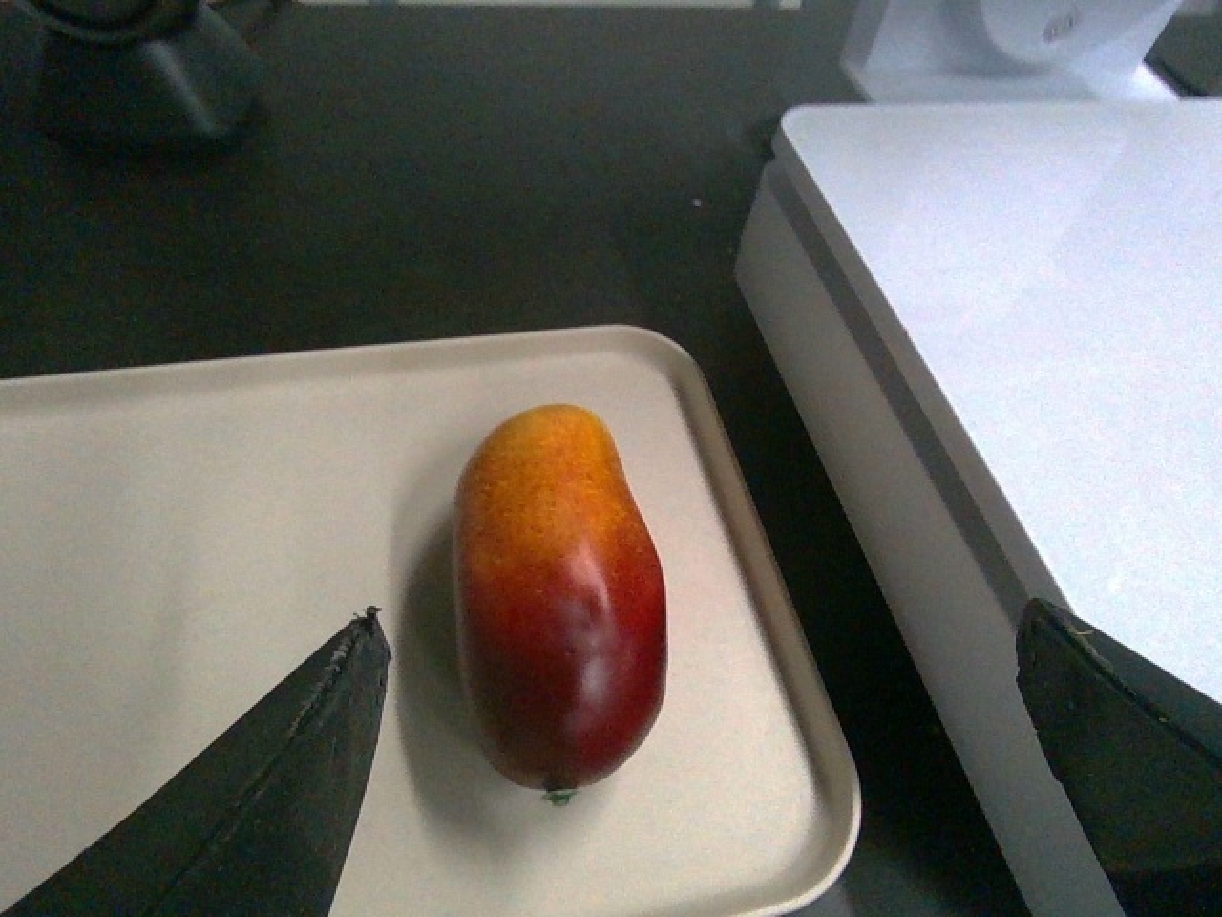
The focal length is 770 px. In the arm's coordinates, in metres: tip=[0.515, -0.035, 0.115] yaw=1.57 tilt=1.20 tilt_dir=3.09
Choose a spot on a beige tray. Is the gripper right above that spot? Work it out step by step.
Beige tray: pixel (205, 514)
Where the gripper would land: (612, 872)
Gap right in the picture ≈ -0.139 m
Gap up in the picture ≈ 0.111 m
Picture right, in the arm's axes = (cos(yaw), sin(yaw)) = (cos(1.57), sin(1.57)) = (0.001, 1.000)
Picture up, in the arm's axes = (-sin(yaw), cos(yaw)) = (-1.000, 0.001)
Move = gap right × picture right + gap up × picture up = -0.139 × (0.001, 1.000) + 0.111 × (-1.000, 0.001) = (-0.111, -0.139) m
Target = tip + move = (0.515, -0.035) + (-0.111, -0.139) = (0.404, -0.174) m
Distance to move = √((-0.111)² + (-0.139)²) = 0.178 m
Lined up (within 0.02 m)? 0.178 ≥ 0.02, so no
